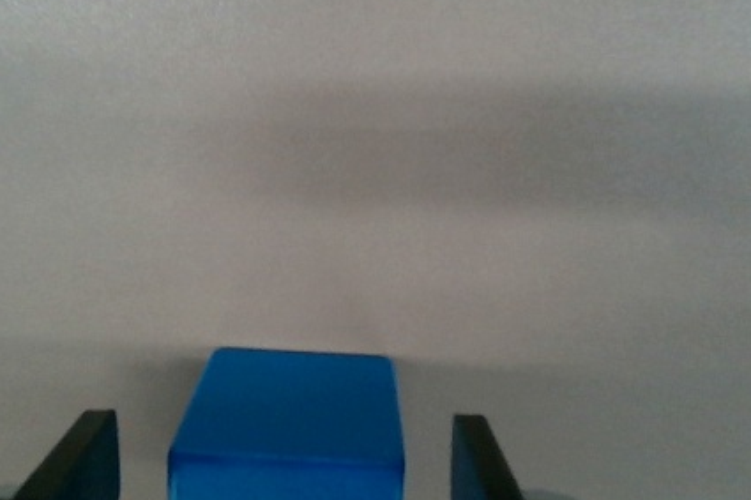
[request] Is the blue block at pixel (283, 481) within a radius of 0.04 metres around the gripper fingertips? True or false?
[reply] True
